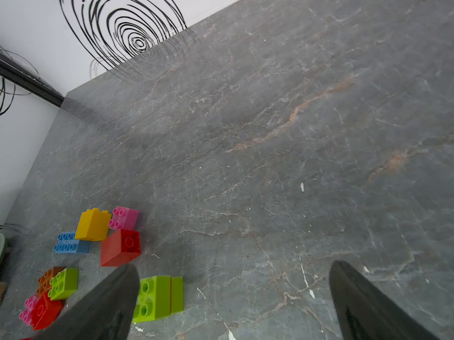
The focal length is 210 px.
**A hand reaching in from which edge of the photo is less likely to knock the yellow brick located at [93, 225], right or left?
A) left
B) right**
B) right

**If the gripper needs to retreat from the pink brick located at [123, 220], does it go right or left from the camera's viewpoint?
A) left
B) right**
B) right

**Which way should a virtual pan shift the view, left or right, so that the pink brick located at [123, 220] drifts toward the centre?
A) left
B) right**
A) left

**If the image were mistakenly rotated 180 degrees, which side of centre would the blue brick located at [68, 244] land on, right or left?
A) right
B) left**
A) right

